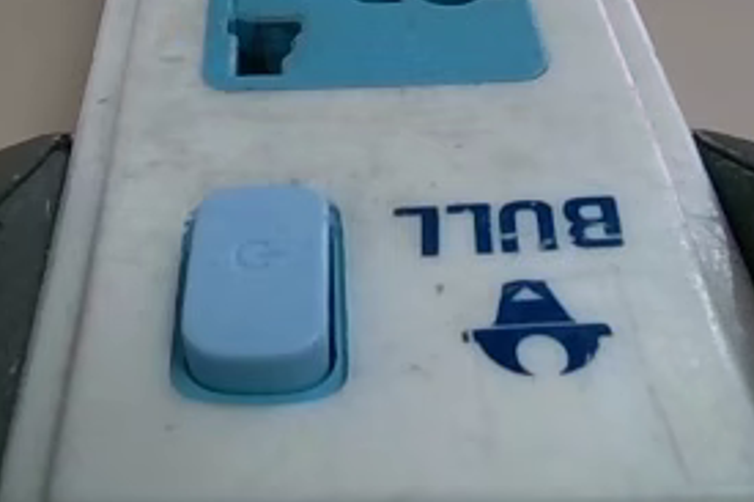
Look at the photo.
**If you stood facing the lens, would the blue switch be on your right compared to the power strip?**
Yes.

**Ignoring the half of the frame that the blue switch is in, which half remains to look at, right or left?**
Right.

